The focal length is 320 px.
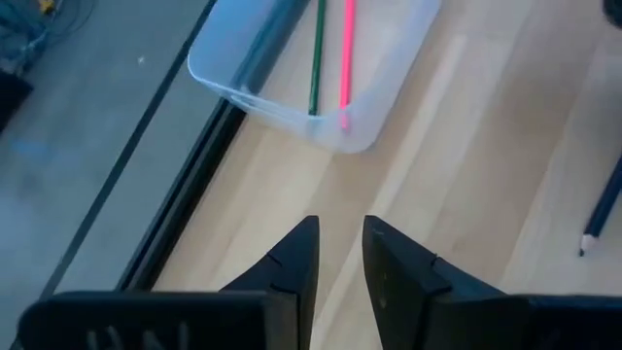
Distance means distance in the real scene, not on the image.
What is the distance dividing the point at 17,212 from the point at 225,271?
2.238 m

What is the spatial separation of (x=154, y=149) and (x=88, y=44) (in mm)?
1104

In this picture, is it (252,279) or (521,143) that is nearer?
(252,279)

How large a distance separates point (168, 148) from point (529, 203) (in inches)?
63.37

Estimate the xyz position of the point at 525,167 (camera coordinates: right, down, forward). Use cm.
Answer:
(14.5, -0.7, 21.5)

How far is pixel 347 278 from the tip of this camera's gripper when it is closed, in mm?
136

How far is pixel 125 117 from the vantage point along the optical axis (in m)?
1.725

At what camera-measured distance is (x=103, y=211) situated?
157.6 centimetres

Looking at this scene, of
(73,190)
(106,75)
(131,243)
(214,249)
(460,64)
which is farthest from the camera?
(106,75)

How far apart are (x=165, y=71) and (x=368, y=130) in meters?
1.798

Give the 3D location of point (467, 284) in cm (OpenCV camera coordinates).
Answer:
(3.0, 2.1, 6.1)

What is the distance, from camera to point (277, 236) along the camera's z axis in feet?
0.854

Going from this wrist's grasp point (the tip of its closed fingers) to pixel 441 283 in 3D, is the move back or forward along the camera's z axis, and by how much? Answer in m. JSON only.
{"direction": "back", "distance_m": 0.049}

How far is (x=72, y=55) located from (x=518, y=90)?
266.7 cm

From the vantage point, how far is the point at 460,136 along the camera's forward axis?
0.770 feet

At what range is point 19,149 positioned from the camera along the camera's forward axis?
196.7 cm

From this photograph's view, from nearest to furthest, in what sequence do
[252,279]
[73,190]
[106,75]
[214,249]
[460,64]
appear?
[252,279] < [460,64] < [214,249] < [73,190] < [106,75]

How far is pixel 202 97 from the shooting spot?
1581 millimetres

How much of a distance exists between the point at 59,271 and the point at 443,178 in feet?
6.433

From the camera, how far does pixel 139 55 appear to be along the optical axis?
1843mm

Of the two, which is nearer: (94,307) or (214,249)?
(94,307)

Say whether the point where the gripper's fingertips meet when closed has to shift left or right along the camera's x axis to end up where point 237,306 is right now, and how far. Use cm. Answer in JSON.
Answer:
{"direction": "left", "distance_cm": 1.9}

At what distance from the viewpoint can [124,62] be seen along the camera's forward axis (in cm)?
187.0

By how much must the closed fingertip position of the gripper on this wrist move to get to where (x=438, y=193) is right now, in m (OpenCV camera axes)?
(0.081, -0.008, 0.119)

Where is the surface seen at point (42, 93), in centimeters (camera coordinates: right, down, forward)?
(-180.5, -56.0, 206.9)

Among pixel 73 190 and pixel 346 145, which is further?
pixel 73 190

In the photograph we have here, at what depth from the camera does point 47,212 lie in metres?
1.713
